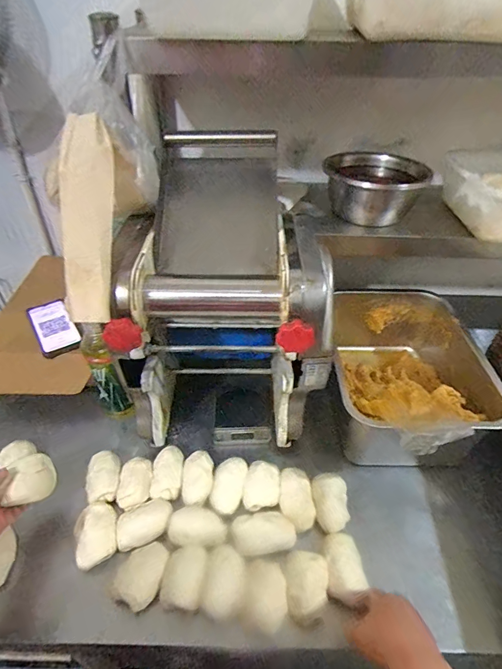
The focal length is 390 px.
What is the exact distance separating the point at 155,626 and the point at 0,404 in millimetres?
464

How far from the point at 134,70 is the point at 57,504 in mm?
670

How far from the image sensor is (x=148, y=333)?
555 millimetres

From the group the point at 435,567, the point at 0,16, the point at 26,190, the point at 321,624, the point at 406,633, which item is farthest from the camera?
the point at 26,190

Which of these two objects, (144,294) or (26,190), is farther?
(26,190)

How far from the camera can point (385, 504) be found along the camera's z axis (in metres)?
0.625

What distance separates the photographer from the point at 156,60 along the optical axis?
1.743ft

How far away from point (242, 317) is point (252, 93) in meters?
0.436

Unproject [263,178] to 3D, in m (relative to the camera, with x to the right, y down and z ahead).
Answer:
(0.021, -0.272, 0.677)

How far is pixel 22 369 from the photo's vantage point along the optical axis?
0.756 meters

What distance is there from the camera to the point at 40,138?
0.817 m

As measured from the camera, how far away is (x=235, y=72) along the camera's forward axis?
2.067ft

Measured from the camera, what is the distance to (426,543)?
1.898ft

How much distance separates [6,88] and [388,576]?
105.0cm

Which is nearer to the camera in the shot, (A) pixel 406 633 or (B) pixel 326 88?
(A) pixel 406 633

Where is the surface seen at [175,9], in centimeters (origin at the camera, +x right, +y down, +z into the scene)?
(-10.6, -45.9, 55.0)

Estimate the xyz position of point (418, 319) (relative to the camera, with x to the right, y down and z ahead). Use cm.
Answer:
(36.7, -3.4, 85.7)

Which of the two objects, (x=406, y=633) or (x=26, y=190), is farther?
(x=26, y=190)

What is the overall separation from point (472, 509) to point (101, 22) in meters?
0.899

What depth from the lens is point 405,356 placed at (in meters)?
0.882

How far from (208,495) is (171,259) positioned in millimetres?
385

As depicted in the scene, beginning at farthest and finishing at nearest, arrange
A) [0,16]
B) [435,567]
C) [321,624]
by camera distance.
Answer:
1. [0,16]
2. [435,567]
3. [321,624]

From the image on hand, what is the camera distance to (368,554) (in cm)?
60.0
